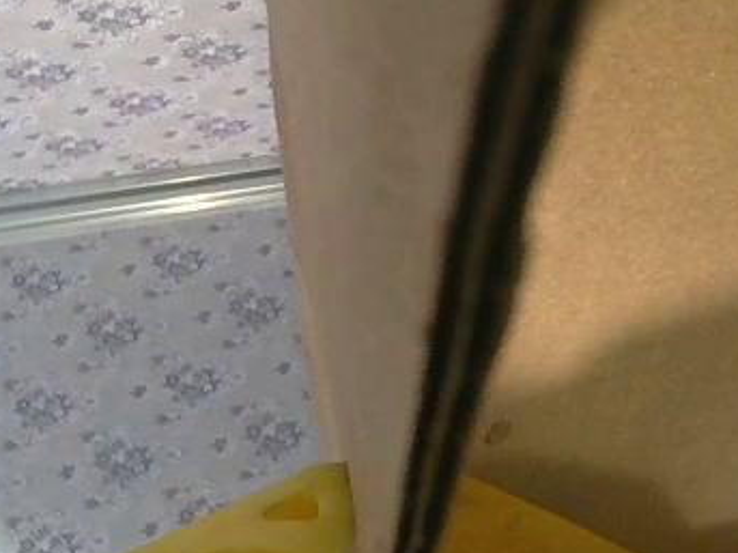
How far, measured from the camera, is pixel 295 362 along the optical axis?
775mm

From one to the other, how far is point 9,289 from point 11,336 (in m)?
0.046

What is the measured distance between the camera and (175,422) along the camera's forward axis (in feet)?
2.455

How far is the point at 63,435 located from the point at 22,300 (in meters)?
0.133

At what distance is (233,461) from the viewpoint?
74.2 cm

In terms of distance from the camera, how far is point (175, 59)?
24.70 inches

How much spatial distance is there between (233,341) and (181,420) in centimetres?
8.3

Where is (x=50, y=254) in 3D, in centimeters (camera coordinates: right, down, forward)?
(-30.1, -2.1, 79.0)

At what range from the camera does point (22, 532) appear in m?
0.709

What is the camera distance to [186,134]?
0.737 m

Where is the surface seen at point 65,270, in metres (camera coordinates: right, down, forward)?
(-0.284, -0.006, 0.786)

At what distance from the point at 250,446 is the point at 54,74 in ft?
1.155

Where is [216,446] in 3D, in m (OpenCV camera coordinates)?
(-0.132, 0.146, 0.745)

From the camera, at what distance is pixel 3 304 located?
2.528 feet

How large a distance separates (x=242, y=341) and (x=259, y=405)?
6.1 cm

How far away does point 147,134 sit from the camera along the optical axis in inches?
28.49

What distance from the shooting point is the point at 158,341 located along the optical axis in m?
0.771

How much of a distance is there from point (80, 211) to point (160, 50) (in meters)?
0.236
